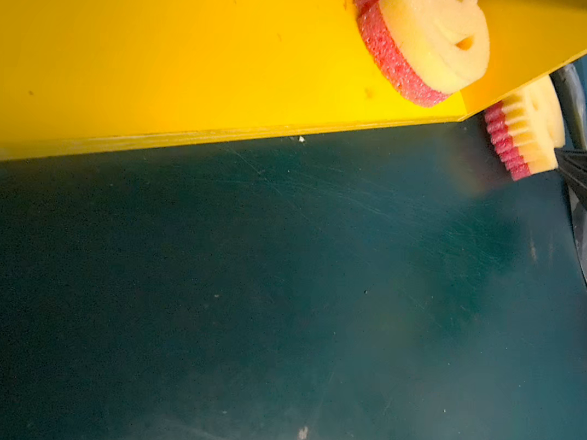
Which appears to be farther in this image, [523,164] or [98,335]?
[523,164]

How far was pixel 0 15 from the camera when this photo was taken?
0.470ft

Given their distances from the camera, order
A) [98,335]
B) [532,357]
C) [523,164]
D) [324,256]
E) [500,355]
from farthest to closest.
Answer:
[523,164] → [532,357] → [500,355] → [324,256] → [98,335]

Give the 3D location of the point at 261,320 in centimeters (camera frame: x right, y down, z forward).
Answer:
(-1.3, 4.4, 17.3)

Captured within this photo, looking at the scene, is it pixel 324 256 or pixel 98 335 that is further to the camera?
pixel 324 256

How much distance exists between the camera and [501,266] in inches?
11.67

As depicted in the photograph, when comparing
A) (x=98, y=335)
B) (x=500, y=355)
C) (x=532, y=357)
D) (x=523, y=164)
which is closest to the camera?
(x=98, y=335)

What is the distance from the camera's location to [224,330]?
0.164 m

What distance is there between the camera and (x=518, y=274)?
0.308 m

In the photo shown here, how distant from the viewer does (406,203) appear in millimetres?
245

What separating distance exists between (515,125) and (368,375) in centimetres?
24.5

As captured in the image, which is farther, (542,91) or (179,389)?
(542,91)

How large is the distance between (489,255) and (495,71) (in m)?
0.137

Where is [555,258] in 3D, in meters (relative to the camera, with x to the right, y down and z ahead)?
(0.293, 0.040, 0.361)

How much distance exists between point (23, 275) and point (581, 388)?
0.472m

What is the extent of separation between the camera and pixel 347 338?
0.195 metres

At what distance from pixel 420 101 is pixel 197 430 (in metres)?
0.223

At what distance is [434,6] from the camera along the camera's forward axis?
0.221 meters

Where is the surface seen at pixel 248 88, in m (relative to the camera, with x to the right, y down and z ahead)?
(-0.019, -0.056, 0.185)

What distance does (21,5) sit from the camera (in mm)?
147

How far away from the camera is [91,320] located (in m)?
0.143

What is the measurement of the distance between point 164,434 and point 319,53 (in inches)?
7.37

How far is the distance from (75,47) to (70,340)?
95mm
